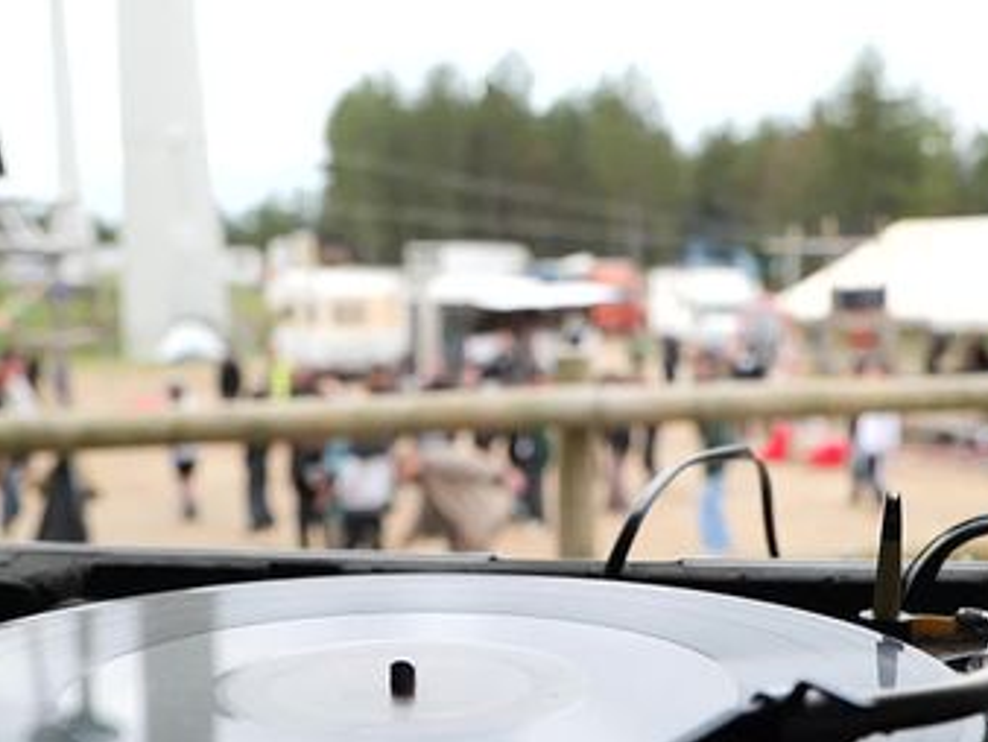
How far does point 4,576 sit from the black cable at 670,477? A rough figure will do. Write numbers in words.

twenty-two centimetres

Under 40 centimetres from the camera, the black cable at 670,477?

no

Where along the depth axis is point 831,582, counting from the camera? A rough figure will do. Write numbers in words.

seventy-one centimetres

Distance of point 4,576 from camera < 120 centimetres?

yes

